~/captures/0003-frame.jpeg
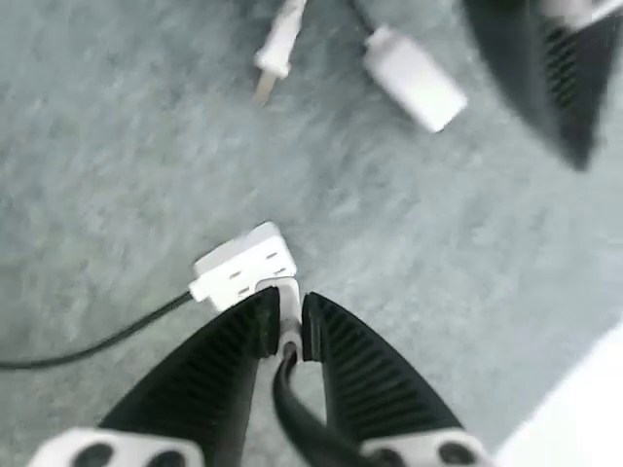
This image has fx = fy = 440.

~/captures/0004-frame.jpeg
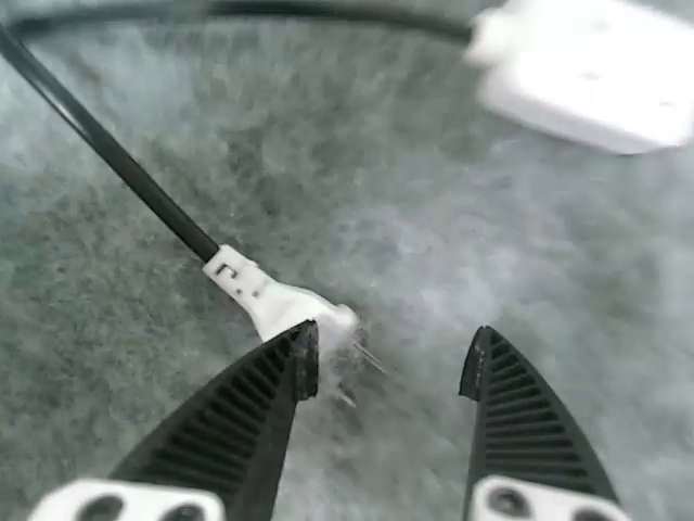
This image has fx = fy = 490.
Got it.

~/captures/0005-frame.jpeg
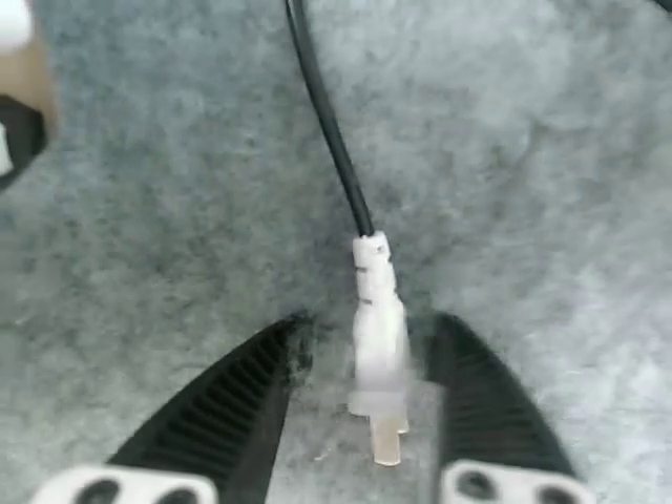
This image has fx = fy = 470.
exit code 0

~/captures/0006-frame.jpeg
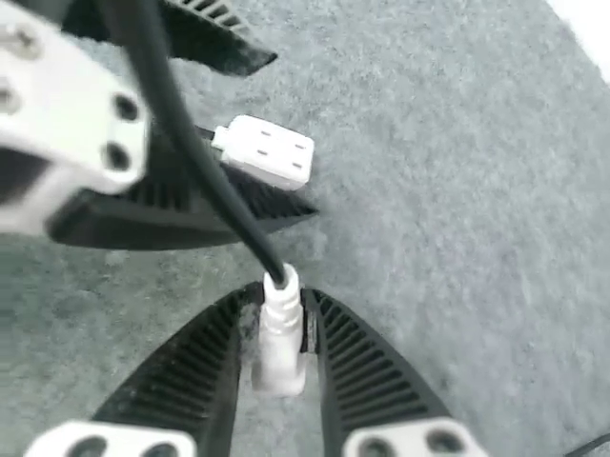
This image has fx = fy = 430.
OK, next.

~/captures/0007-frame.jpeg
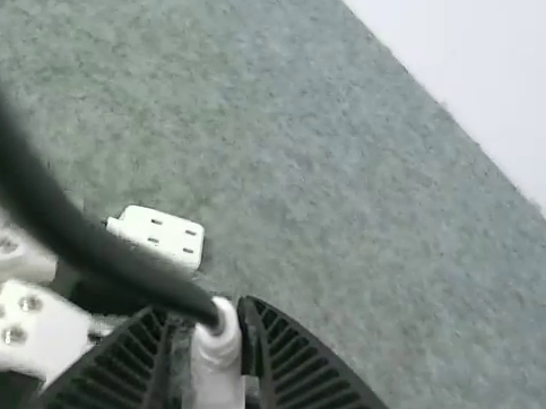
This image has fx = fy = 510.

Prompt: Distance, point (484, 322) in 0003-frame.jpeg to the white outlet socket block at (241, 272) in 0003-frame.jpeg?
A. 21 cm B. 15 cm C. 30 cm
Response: A

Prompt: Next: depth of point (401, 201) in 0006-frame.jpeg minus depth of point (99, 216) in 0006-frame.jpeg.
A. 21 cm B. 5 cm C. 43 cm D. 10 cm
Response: A

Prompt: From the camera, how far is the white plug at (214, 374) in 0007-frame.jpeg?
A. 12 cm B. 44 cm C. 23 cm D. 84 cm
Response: A

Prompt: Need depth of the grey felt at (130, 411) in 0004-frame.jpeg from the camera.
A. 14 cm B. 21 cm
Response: A

